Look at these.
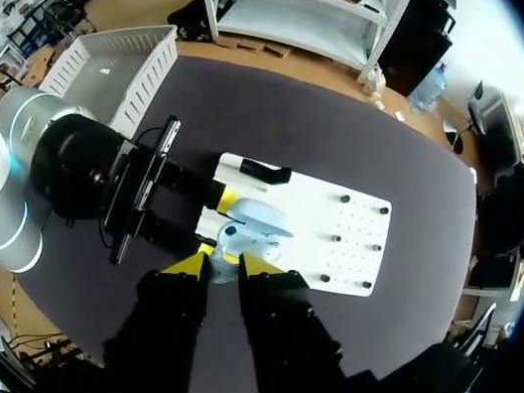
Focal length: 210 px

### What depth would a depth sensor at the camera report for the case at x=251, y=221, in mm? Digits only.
135

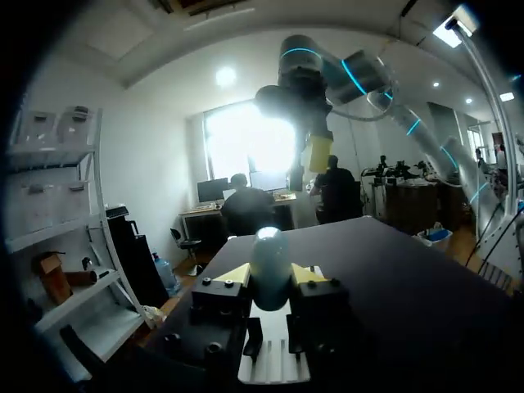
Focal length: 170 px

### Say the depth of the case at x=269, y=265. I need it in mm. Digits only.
92

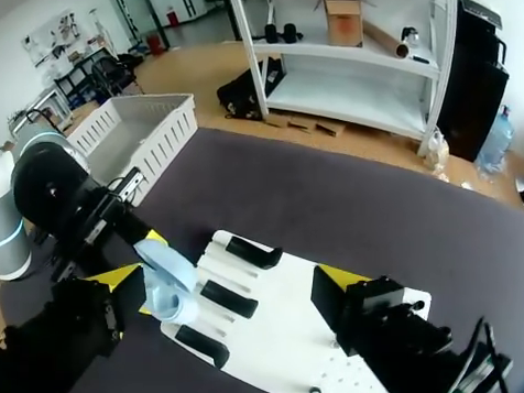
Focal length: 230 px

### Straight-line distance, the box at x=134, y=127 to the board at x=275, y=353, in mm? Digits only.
592

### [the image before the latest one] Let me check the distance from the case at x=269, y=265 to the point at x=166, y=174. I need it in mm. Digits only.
2609

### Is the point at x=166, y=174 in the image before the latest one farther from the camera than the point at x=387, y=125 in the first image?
yes

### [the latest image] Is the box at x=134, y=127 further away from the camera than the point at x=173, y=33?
no

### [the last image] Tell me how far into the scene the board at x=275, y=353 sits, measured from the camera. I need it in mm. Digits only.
209

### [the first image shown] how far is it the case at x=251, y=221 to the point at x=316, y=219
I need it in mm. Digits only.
188

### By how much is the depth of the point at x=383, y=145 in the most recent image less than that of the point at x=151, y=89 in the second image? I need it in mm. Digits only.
252

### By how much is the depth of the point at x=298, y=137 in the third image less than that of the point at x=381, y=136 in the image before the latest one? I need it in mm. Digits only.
762

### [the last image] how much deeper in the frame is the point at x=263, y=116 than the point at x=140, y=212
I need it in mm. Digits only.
1250

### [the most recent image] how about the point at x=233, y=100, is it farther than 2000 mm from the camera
no

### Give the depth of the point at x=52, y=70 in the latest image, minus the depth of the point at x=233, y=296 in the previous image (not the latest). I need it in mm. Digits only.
2063

